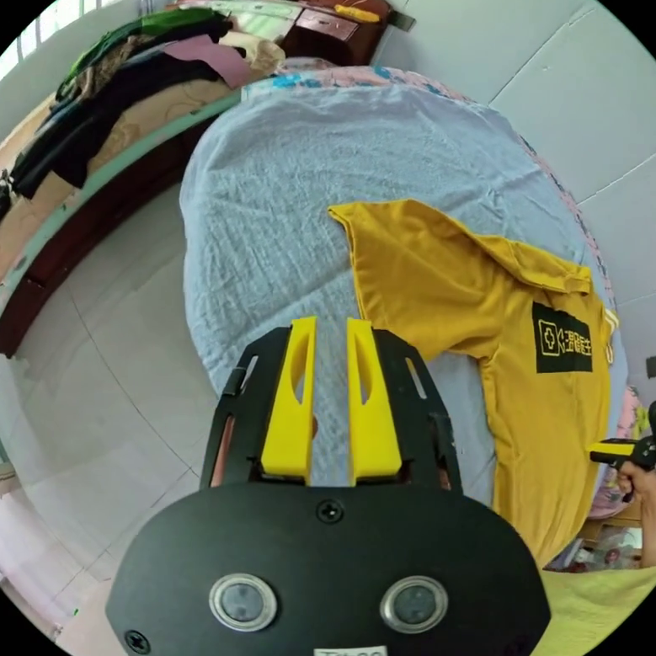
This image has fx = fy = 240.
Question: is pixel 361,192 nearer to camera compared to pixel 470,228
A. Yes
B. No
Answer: A

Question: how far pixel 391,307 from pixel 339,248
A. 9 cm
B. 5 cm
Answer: A

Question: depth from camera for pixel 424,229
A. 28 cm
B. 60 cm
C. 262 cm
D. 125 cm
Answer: A

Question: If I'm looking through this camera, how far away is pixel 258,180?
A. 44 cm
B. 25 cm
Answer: B

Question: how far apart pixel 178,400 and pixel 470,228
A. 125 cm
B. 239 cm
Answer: A

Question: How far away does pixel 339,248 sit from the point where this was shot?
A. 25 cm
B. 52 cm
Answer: A

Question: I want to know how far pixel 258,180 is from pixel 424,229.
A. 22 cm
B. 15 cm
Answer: A

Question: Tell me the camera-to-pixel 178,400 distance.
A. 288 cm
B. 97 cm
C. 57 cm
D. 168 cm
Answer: B

